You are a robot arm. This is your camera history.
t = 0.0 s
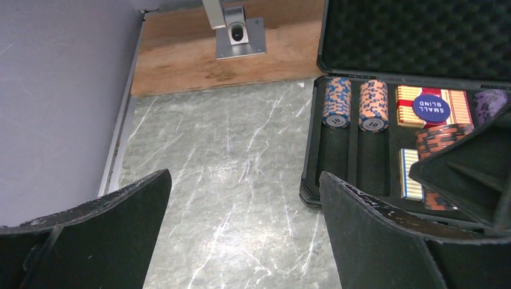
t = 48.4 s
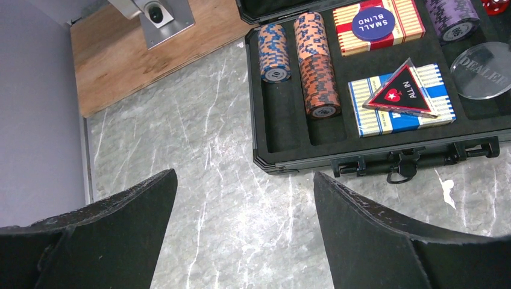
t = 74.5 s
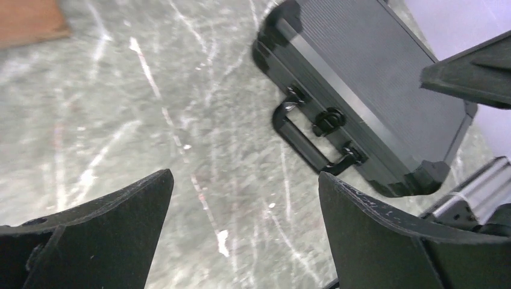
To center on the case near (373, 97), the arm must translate right.
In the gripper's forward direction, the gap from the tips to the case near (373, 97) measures 194 mm.
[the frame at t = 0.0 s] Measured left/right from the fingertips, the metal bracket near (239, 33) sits 26 mm left.
